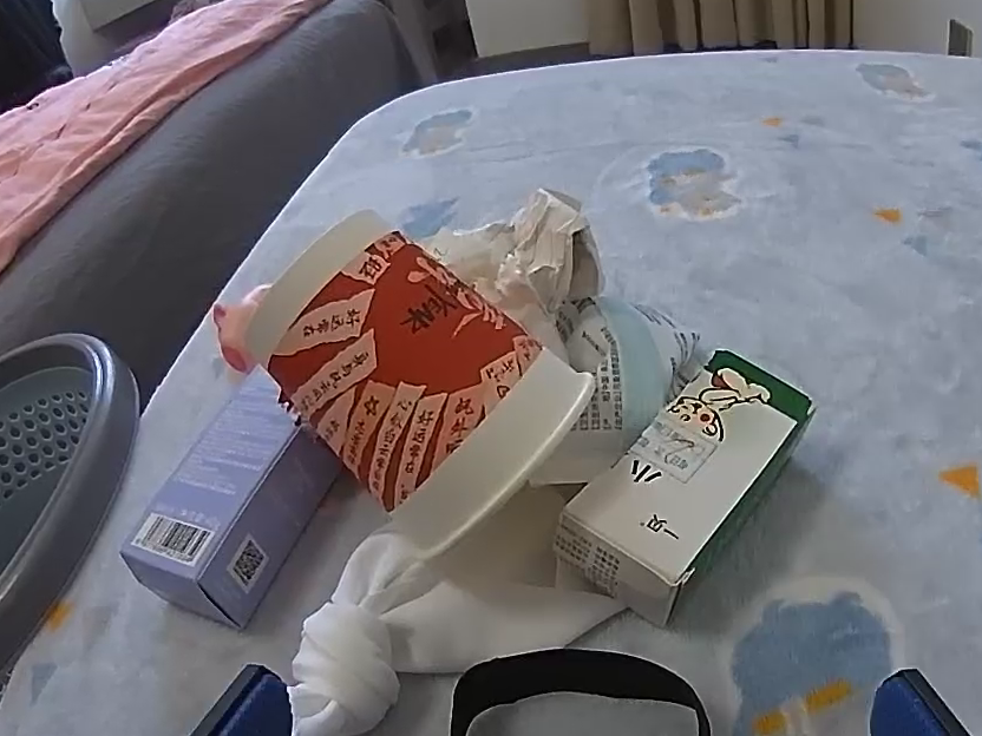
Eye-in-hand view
Moving the purple box seen at x=227, y=498 toward the knotted white sock seen at x=393, y=625: up or down, as seen in the picture?
A. up B. down
Answer:
B
Does the white-and-green carton seen at x=683, y=483 measure over 7cm across?
A. Yes B. No
Answer:
B
To get to the knotted white sock seen at x=393, y=625 in this view, which way must the white-and-green carton seen at x=683, y=483 slide, left or right?
A. left B. right
Answer:
A
Toward which side of the frame must the tipped red-and-white paper cup seen at x=412, y=388 be moved to get to the white-and-green carton seen at x=683, y=483? Choose left or right.
A. right B. left
Answer:
A
Does the purple box seen at x=227, y=498 have to move left or right to be centred horizontally in the picture?
A. right B. left
Answer:
A
